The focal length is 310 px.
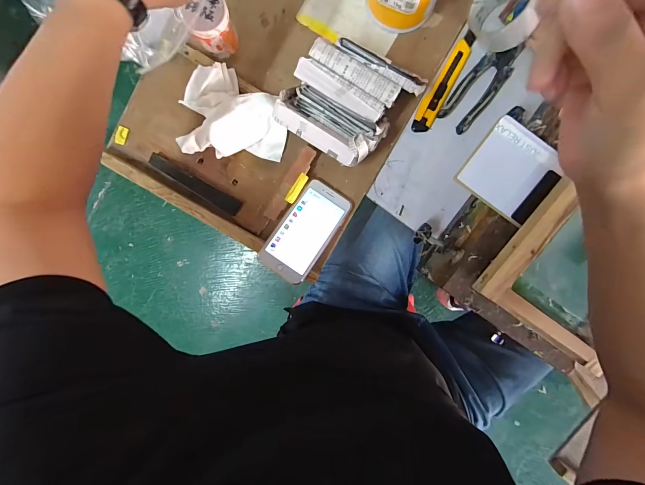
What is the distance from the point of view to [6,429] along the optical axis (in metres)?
0.174

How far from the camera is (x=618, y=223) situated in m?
0.212

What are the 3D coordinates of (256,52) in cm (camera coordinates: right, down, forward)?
(-10.4, -29.8, 48.0)

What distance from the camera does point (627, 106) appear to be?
16.2 centimetres

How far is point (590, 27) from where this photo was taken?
0.161 meters

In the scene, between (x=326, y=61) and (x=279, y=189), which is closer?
(x=326, y=61)

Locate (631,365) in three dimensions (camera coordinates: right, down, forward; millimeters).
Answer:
(263, 105, 260)

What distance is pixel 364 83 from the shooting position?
41.0 centimetres

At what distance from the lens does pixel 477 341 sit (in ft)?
1.870

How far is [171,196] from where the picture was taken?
471 millimetres

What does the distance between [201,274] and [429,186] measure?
0.992m

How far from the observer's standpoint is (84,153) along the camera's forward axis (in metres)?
0.287

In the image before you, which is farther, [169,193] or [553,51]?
[169,193]

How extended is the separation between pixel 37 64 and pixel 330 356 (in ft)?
1.291

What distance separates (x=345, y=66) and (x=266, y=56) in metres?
0.153

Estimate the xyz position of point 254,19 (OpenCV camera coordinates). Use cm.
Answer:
(-10.5, -34.6, 47.6)

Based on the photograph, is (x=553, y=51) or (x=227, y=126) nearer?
(x=553, y=51)

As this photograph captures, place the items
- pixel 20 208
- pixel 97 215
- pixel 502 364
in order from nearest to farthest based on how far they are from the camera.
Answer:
pixel 20 208, pixel 502 364, pixel 97 215

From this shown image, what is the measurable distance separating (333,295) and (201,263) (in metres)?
0.802

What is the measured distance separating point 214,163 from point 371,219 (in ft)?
0.976

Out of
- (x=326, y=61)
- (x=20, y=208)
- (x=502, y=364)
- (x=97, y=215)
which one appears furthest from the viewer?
(x=97, y=215)

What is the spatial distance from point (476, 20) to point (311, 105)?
0.295 meters

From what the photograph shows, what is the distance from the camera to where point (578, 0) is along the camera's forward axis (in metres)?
0.159
